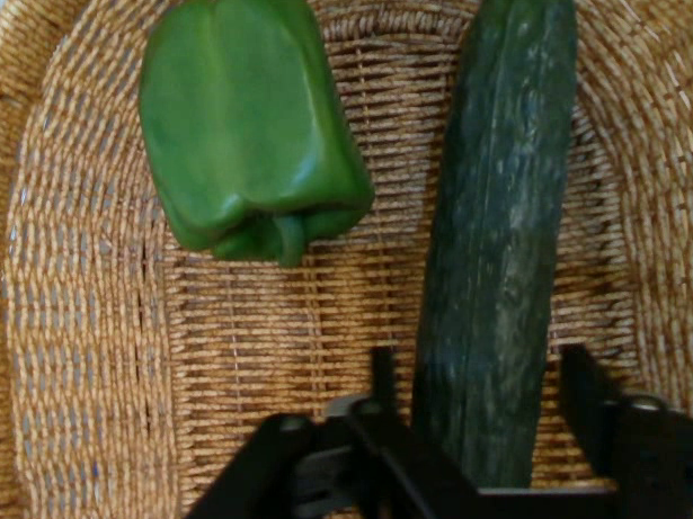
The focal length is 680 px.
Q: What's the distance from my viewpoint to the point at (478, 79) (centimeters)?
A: 20.8 cm
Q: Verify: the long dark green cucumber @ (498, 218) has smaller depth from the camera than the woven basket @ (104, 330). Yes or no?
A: yes
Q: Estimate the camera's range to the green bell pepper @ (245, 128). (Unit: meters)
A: 0.202 m
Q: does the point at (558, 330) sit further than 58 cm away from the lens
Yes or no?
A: no
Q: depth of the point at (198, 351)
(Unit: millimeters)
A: 270 mm
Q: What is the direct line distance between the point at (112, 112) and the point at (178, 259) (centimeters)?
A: 6.1 cm
